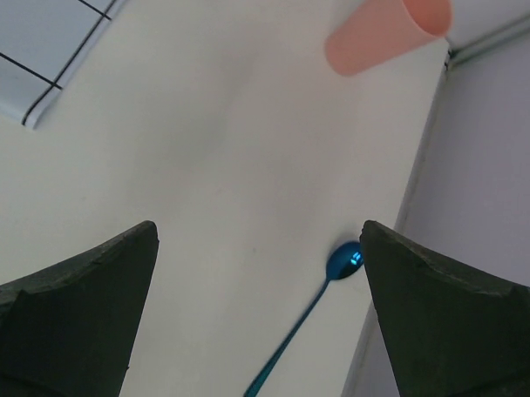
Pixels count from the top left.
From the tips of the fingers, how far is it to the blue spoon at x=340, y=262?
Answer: 26.5 centimeters
